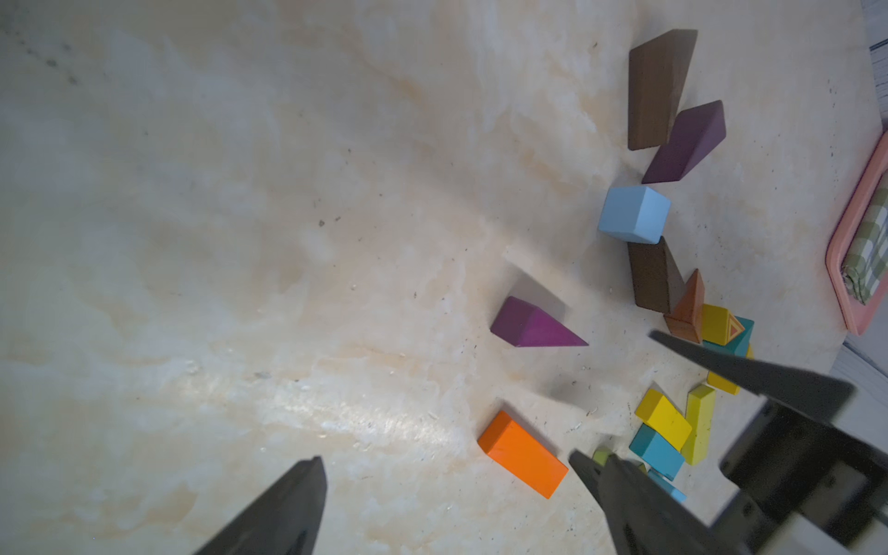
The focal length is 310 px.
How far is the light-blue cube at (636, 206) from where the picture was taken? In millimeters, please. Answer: The distance between the lens and the light-blue cube at (636, 206) is 209 millimeters.
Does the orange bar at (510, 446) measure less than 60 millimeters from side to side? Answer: Yes.
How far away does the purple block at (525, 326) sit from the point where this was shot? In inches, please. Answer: In camera coordinates, the purple block at (525, 326) has a depth of 7.4 inches.
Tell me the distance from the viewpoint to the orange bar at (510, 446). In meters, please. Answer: The range from the camera to the orange bar at (510, 446) is 0.219 meters.
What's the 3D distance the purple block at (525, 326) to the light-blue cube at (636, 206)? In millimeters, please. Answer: The distance separating the purple block at (525, 326) and the light-blue cube at (636, 206) is roughly 110 millimeters.
